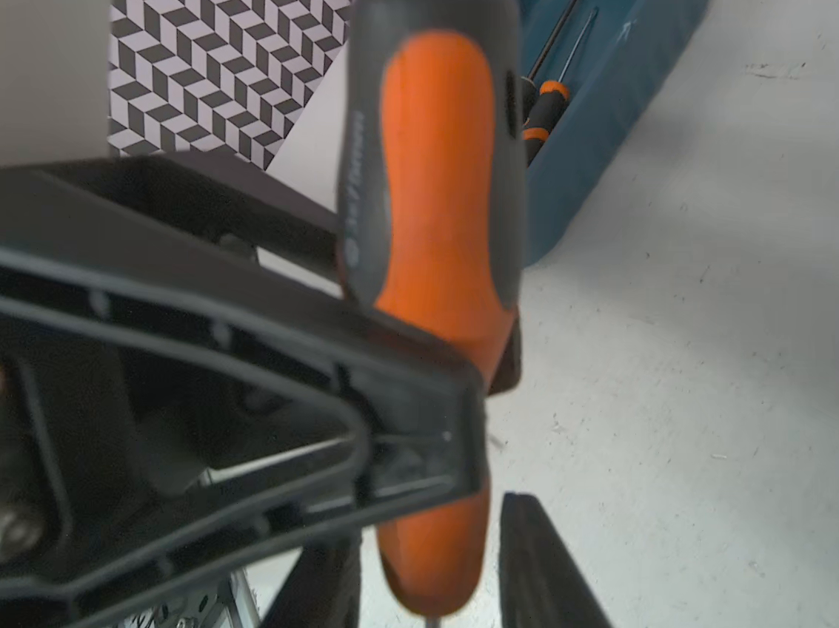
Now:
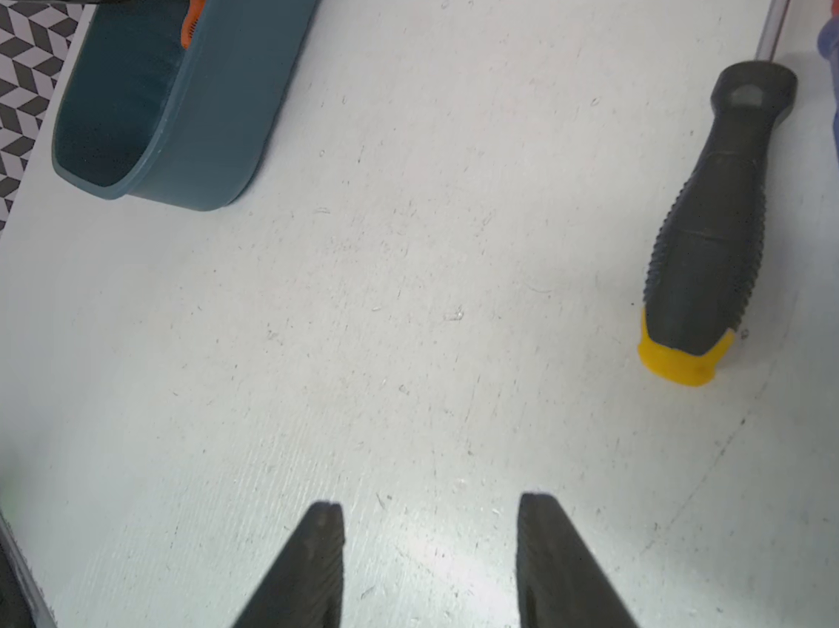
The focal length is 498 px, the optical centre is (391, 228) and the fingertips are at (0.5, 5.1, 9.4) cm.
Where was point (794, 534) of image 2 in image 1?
out of view
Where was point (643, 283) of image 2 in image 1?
out of view
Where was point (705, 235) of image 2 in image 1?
out of view
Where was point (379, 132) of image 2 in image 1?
[739, 258]
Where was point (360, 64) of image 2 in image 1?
[714, 175]
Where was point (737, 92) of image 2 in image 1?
out of view
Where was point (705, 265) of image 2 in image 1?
out of view
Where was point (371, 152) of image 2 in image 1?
[724, 277]
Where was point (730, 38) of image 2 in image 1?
out of view
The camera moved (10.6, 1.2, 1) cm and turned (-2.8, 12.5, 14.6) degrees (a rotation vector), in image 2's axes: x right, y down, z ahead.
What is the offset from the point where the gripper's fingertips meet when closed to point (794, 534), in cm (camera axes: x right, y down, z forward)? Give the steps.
Match in image 1: out of view, so can't triangulate
Depth by eye ≈ 12.3 cm
Right of the camera ≈ 10.0 cm
Down from the camera ≈ 7.1 cm
Offset = (right, down, depth) − fingertips = (10.0, 7.1, 12.3) − (0.5, 5.1, 9.4) = (9.5, 2.0, 2.9) cm
Would closing now pinch that exact spot? no
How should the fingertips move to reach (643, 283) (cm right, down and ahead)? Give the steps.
Match in image 1: out of view, so can't triangulate
Depth by eye ≈ 15.7 cm
Right of the camera = (x − centre x) × depth / focal length = (643 − 391) × 15.7 / 498 = 7.9 cm
Down from the camera = (y − centre y) × depth / focal length = (283 − 228) × 15.7 / 498 = 1.7 cm
Offset = (right, down, depth) − fingertips = (7.9, 1.7, 15.7) − (0.5, 5.1, 9.4) = (7.4, -3.4, 6.3) cm
Would closing now pinch that exact spot? no
